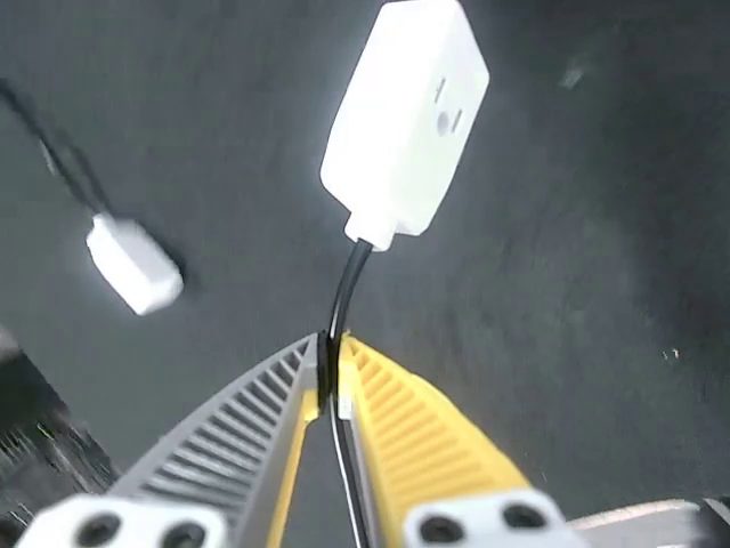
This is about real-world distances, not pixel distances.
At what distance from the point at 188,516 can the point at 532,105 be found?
0.705ft

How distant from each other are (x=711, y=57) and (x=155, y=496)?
23.7 cm

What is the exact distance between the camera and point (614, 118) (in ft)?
0.717

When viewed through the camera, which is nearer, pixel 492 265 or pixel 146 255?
pixel 492 265

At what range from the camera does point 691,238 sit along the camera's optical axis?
223 mm

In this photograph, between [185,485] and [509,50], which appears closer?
[185,485]

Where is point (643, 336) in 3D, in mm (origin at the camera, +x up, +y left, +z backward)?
(-32, -136, -244)

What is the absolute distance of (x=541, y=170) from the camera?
9.30 inches

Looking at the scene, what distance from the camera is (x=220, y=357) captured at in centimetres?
35.6

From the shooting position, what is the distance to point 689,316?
234 mm

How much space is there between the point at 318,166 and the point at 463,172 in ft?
0.255

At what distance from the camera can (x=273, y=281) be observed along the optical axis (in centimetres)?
31.5

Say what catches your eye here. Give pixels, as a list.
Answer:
- small white plug (135, 266)
- white outlet socket (405, 114)

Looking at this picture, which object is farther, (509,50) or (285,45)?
(285,45)

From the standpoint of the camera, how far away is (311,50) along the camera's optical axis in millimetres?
258

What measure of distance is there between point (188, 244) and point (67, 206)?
10.3 centimetres

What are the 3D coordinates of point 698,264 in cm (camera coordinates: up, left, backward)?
(0.2, -15.0, -22.6)

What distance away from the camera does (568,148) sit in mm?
229
